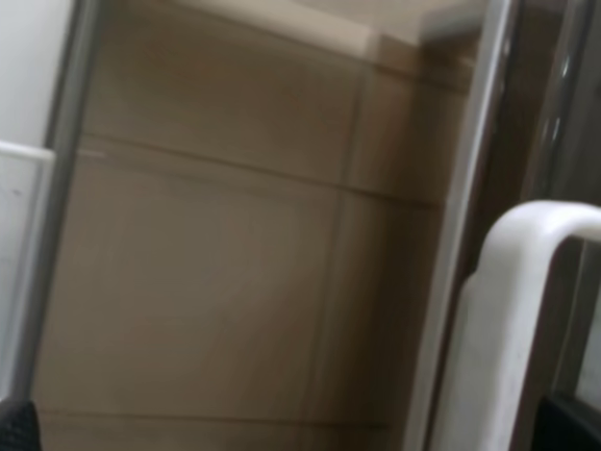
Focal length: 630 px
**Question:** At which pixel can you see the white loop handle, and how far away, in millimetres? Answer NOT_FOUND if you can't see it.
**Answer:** (514, 344), 194 millimeters

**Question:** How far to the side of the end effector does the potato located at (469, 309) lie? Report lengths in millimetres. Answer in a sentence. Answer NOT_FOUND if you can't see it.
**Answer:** NOT_FOUND

